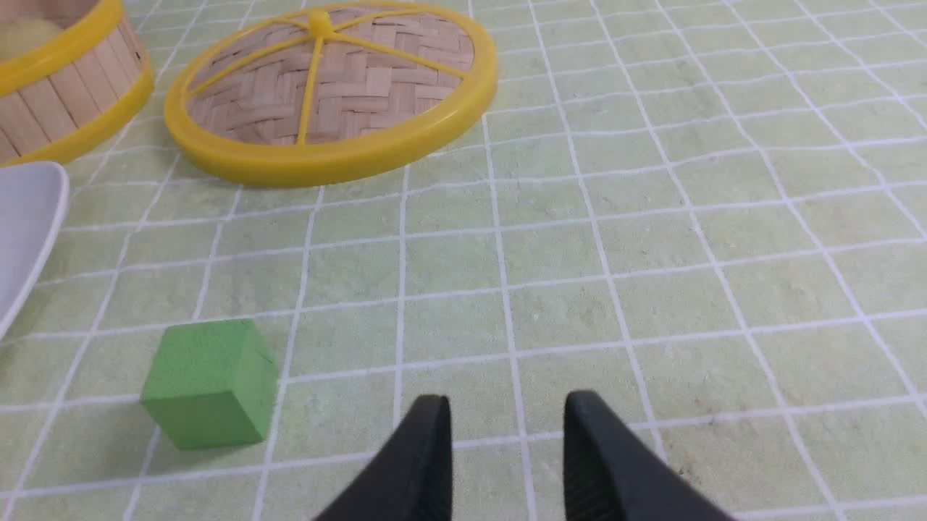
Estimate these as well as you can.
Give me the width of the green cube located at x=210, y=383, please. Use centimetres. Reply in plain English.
For the green cube located at x=210, y=383, the width is 5.2 centimetres.
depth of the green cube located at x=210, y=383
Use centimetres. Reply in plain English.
From the viewpoint of this photo, the green cube located at x=210, y=383 is 23.5 centimetres away.
